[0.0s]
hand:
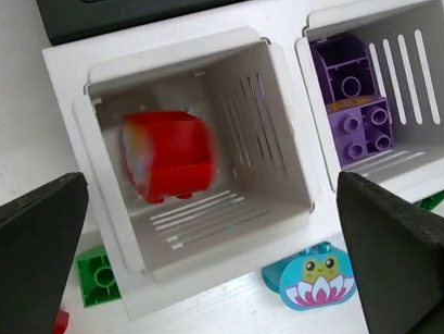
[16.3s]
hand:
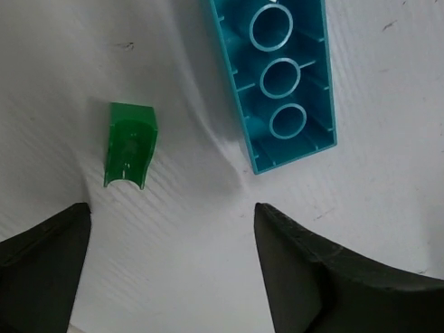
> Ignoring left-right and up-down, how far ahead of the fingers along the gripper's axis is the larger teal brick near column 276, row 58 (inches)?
0.5 inches
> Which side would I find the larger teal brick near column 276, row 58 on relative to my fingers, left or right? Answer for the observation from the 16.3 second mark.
Right
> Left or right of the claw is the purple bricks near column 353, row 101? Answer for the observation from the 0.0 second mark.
Right
